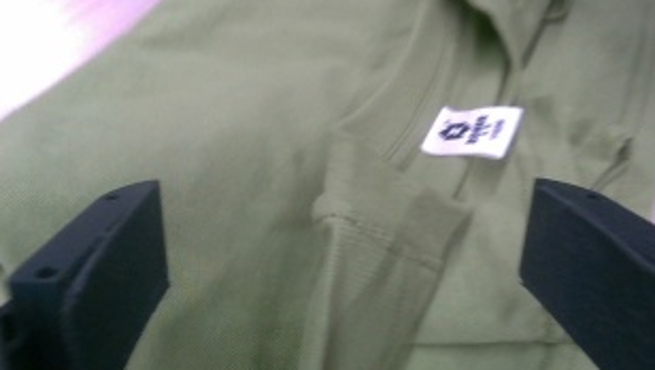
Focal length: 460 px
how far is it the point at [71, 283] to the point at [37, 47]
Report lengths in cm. Around 19.5 centimeters
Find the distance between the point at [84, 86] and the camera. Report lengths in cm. Around 18.7 centimeters
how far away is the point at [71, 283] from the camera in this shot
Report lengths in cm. Around 6.3 centimeters
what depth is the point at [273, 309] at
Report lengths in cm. Around 15.1 centimeters
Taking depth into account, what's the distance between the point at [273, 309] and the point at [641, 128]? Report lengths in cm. Around 17.6 centimeters
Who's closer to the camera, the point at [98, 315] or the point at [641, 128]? The point at [98, 315]
